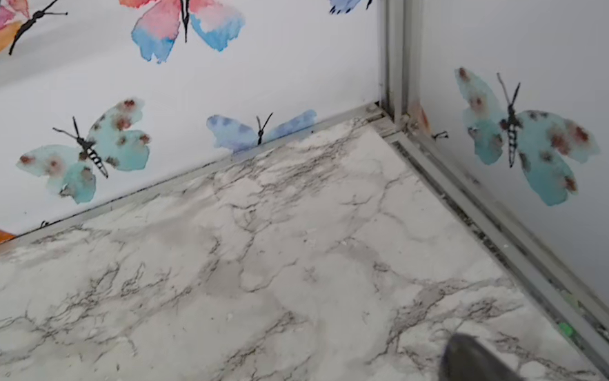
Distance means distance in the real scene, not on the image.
### How far off is pixel column 528, row 267 from pixel column 37, row 286? Use a full sentence.
Taking depth into account, pixel column 37, row 286 and pixel column 528, row 267 are 0.448 m apart.

### How far off is pixel column 538, row 141 from pixel column 595, row 343? Use a full sentence.
Taking depth into account, pixel column 595, row 343 and pixel column 538, row 141 are 0.154 m apart.

### How far off is pixel column 149, row 59 from pixel column 44, row 7? Use a full sentence.
Taking depth into account, pixel column 44, row 7 and pixel column 149, row 59 are 0.117 m apart.

### Now determine: pixel column 538, row 141 or pixel column 595, row 343, which is farther from the camera? Use a full sentence.
Of pixel column 538, row 141 and pixel column 595, row 343, the one sitting further away is pixel column 538, row 141.

### How far is pixel column 37, row 286 from me, looking through this camera? Use a full sentence.
In this image, the depth of pixel column 37, row 286 is roughly 0.445 m.

